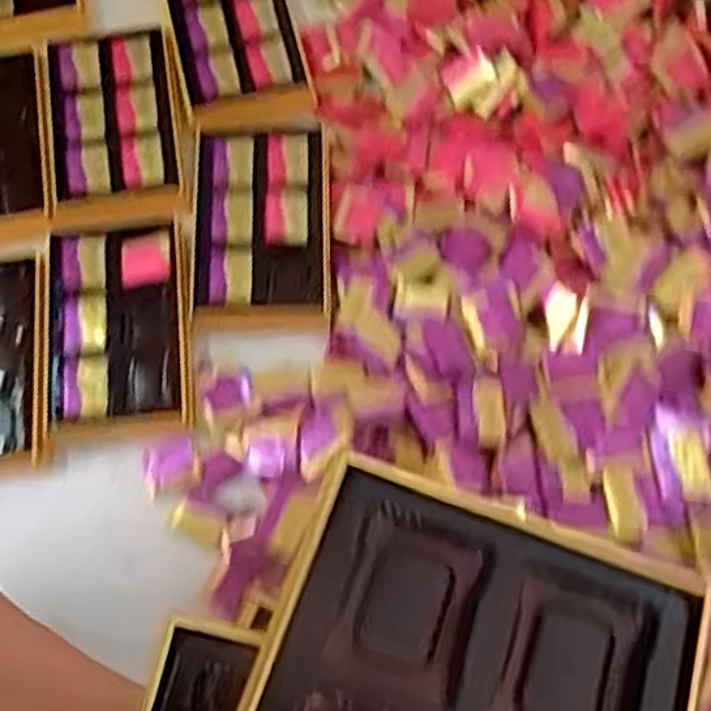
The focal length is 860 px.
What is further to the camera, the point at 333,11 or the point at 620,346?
the point at 333,11

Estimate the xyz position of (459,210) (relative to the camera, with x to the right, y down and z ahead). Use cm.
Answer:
(8.0, -11.2, 67.1)

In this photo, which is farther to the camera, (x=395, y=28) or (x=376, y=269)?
(x=395, y=28)

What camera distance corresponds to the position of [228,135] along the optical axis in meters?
0.691

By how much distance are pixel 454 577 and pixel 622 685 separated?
48 millimetres

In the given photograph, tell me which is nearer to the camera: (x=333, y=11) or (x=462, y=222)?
(x=462, y=222)

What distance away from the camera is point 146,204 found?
660mm

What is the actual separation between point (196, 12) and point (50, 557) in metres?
0.468

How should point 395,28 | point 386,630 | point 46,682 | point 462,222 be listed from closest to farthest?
point 386,630
point 46,682
point 462,222
point 395,28

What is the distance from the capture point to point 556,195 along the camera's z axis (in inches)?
25.91

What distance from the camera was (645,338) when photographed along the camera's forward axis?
59.8 centimetres

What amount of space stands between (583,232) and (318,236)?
19.8 cm

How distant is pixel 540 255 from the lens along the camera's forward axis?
0.641 meters

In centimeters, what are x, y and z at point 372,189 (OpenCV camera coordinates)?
(1.3, -13.3, 69.1)

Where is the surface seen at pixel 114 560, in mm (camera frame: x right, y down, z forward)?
(-173, 147, 602)

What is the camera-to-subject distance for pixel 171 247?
64.5 centimetres

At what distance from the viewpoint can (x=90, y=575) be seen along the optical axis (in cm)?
60.0

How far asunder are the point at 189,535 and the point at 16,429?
0.493ft

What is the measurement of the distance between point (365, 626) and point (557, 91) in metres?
0.576

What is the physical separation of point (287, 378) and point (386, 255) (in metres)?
0.122

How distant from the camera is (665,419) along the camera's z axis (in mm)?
584

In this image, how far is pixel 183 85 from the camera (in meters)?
0.704

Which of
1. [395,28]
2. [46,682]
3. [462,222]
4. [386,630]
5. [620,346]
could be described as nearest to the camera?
[386,630]
